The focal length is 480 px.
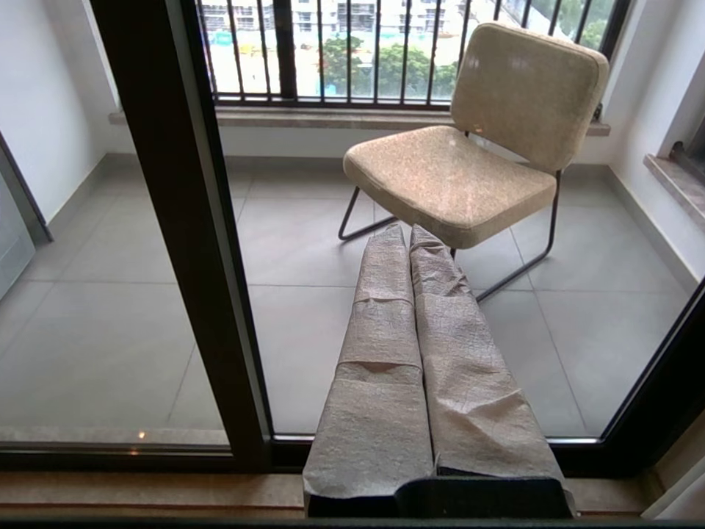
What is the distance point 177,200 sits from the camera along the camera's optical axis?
0.663 m

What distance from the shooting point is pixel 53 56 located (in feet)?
6.035

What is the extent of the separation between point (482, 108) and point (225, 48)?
110.7 centimetres

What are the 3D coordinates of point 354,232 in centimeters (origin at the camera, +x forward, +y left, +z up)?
(184.7, -1.0, 11.8)

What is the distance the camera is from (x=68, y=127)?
1.911 meters

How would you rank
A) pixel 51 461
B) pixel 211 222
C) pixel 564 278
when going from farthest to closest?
pixel 564 278
pixel 51 461
pixel 211 222

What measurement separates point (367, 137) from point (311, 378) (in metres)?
1.136

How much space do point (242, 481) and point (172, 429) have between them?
0.251m

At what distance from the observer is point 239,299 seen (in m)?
0.821

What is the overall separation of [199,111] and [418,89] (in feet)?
5.306

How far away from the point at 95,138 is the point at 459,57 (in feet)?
5.157

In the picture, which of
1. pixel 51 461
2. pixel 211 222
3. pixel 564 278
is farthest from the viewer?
pixel 564 278

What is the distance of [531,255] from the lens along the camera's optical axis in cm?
173.8

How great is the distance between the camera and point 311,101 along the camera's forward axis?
6.937ft

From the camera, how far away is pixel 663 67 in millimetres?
1748

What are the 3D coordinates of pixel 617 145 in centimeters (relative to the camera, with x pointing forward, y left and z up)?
(203.8, -115.3, 51.4)

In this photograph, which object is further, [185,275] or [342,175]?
[342,175]

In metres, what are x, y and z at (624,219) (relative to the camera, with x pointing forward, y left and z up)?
(1.876, -1.094, 0.180)

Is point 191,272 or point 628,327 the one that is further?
point 628,327

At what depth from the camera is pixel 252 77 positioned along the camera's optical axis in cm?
208.2

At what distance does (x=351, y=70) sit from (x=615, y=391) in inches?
61.76

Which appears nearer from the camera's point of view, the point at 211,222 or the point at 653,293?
the point at 211,222

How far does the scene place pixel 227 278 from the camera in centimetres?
75.6
